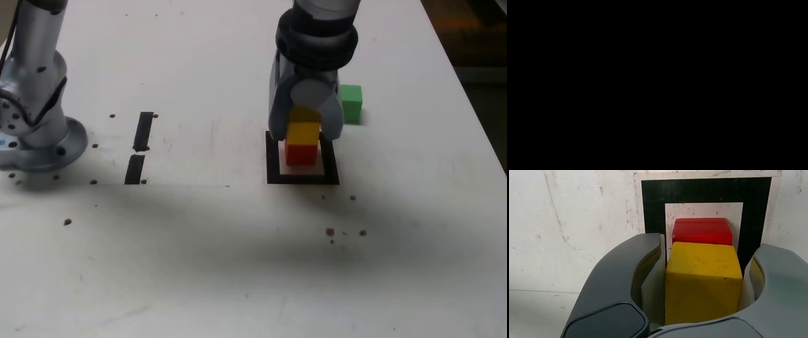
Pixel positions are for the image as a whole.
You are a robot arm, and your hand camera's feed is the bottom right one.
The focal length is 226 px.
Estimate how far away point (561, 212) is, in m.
0.20
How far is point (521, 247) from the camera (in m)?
0.22
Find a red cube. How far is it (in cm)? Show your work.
Pixel: (702, 230)
Edge pixels: (672, 229), (731, 232)
Span in pixels = √((731 − 672)² + (232 − 229)²) = 59 px
Actual span ≈ 4.1 cm
Distance = focal length × actual span / span in pixels = 226 × 4.1 / 59 = 15.7 cm
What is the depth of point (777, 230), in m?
0.18
